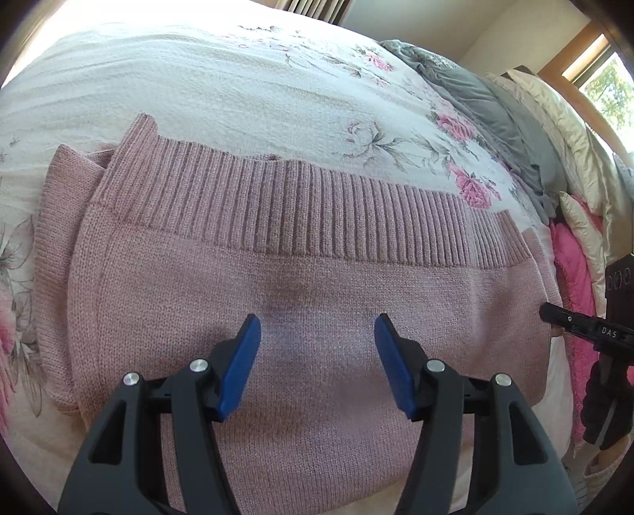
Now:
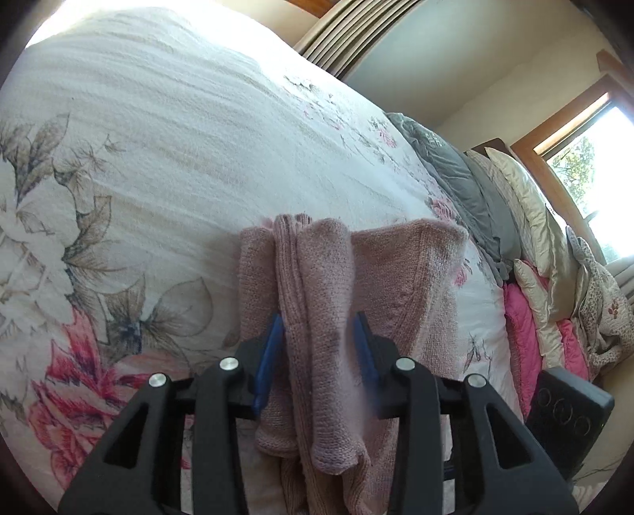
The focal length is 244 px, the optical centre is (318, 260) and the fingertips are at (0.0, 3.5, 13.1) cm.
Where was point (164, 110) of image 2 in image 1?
[56, 96]
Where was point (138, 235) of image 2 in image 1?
[7, 196]
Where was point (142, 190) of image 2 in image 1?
[17, 163]
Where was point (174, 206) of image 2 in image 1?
[31, 164]
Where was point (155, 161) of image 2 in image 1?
[33, 137]
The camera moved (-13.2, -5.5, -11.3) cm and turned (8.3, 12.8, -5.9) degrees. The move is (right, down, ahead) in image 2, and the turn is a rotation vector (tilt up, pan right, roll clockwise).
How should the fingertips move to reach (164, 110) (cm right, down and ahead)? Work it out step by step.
In image 1: (56, 96)
Lens distortion: too large to triangulate
Estimated depth ≈ 16.1 cm
Right of the camera ≈ -14.4 cm
Down from the camera ≈ -14.0 cm
Offset = (right, down, depth) − fingertips = (-14.4, -14.0, 16.1) − (0.0, 3.5, 13.1) = (-14.4, -17.5, 3.0) cm
Would the fingertips close on that exact spot? no
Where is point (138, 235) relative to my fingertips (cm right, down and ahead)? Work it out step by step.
In image 1: (7, 196)
Lens distortion: too large to triangulate
Estimated depth ≈ 11.9 cm
Right of the camera ≈ -11.1 cm
Down from the camera ≈ -1.5 cm
Offset = (right, down, depth) − fingertips = (-11.1, -1.5, 11.9) − (0.0, 3.5, 13.1) = (-11.1, -5.0, -1.2) cm
Would the fingertips close on that exact spot? no
